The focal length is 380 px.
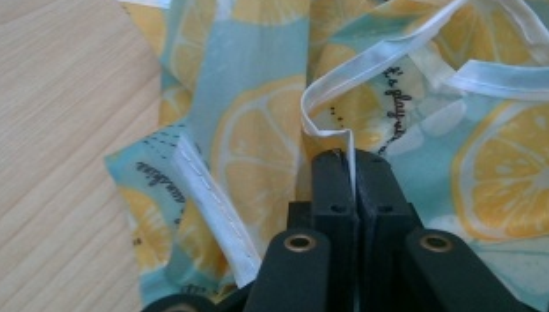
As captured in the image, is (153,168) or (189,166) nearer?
(189,166)

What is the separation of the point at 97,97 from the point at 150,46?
33mm

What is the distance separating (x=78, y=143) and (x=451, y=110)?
14.6cm

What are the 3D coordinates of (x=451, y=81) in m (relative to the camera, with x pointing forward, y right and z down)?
(0.126, 0.060, -0.025)

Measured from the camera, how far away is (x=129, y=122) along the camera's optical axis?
0.535 ft

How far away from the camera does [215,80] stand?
0.407 ft

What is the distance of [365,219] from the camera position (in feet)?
0.269

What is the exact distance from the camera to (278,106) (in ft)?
0.364

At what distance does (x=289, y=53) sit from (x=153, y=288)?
79 mm

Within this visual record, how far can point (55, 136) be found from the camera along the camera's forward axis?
168 mm

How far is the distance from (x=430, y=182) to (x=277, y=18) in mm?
74

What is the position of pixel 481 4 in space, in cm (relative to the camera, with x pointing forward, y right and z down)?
(13.3, 7.5, -5.5)

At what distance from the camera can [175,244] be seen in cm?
10.9

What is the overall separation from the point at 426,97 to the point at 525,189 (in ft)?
0.142

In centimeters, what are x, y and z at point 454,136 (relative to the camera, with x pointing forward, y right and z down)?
(12.6, 6.2, -0.7)

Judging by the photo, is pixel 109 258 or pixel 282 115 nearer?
pixel 282 115

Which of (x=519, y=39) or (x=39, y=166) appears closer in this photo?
(x=519, y=39)

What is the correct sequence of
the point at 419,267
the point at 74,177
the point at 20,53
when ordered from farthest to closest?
the point at 20,53 → the point at 74,177 → the point at 419,267

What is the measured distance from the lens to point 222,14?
127mm

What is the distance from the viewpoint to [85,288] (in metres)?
0.133

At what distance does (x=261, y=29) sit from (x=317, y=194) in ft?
0.224

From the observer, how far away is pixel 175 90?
0.156 metres

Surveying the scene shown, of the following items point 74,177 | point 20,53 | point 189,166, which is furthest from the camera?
point 20,53
